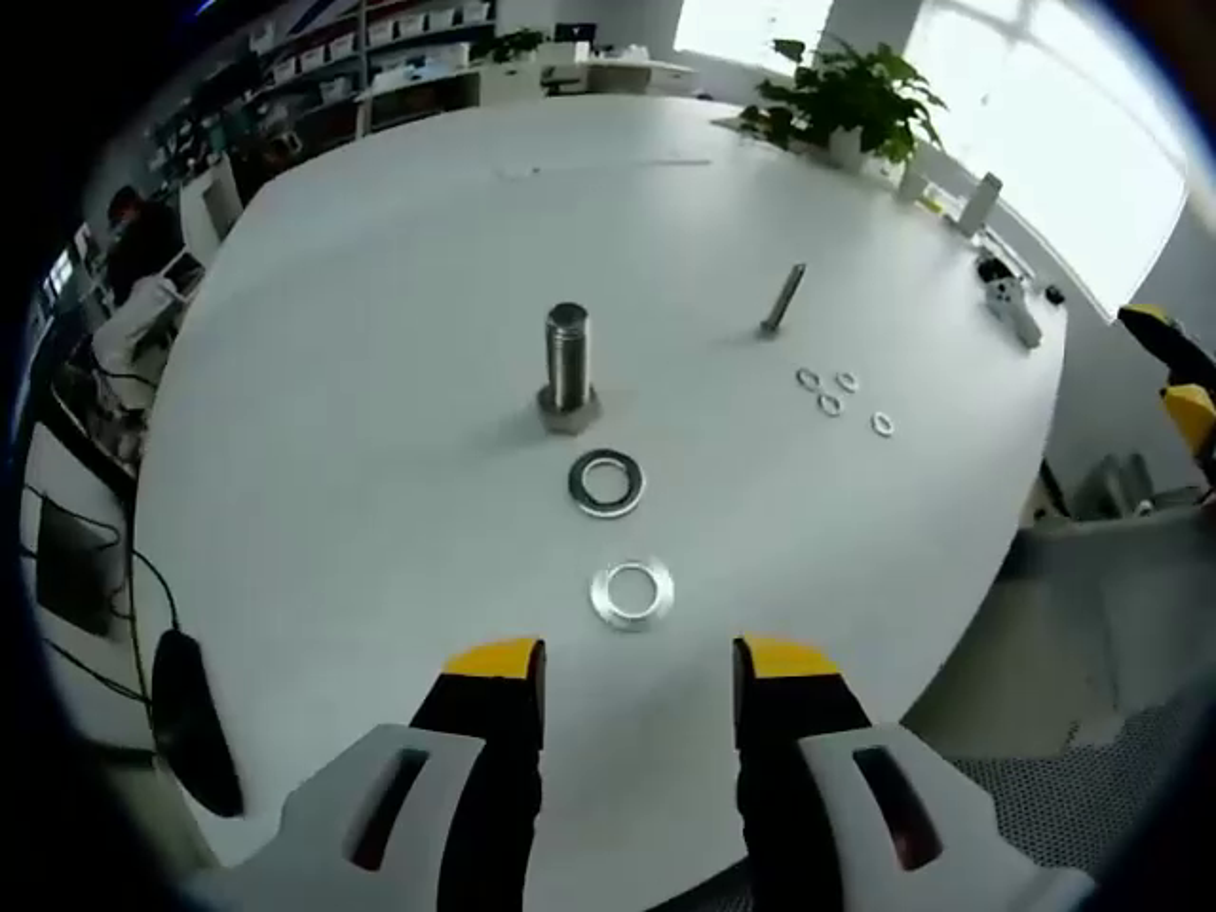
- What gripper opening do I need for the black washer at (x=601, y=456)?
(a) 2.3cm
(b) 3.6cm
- b
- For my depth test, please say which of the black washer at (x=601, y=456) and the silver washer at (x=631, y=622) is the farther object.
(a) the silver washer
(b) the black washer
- b
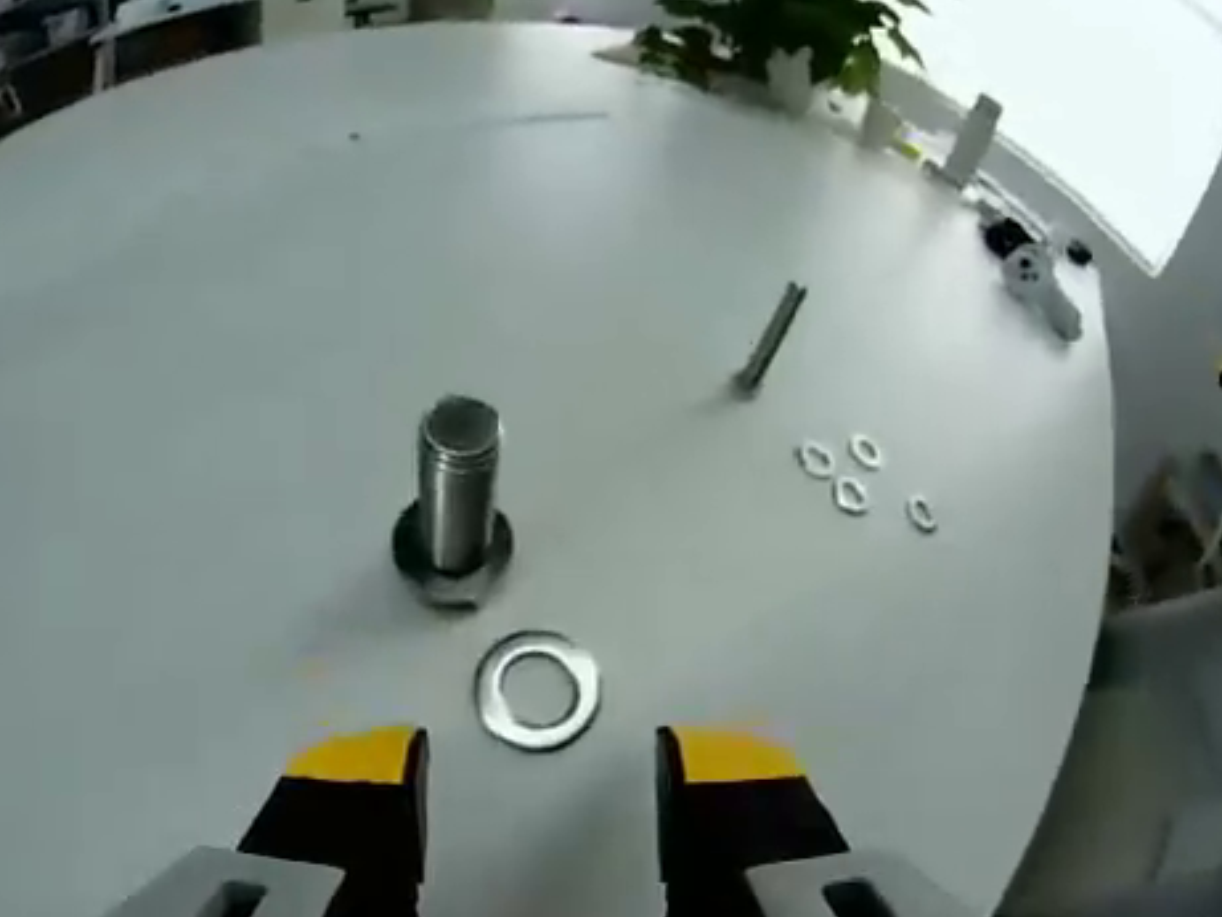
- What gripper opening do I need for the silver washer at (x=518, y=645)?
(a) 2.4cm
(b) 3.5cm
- b
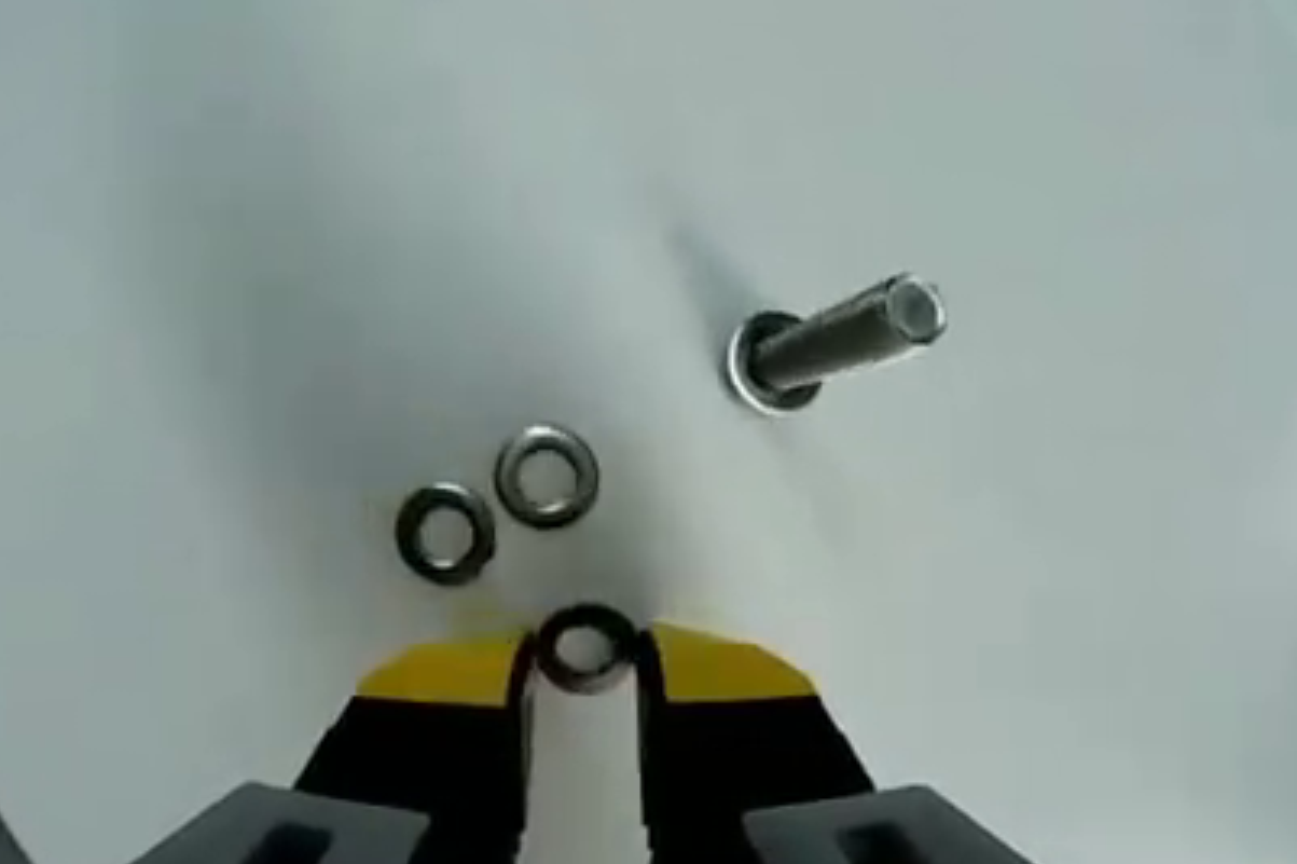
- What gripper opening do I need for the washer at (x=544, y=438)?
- 1.9cm
